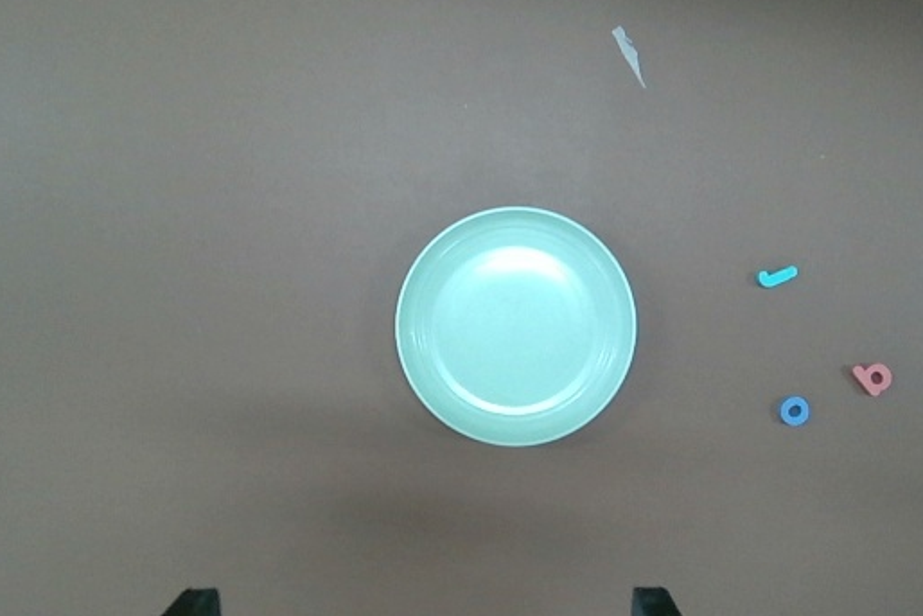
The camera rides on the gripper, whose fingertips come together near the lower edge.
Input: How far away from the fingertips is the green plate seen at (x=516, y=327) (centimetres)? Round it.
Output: 44 centimetres
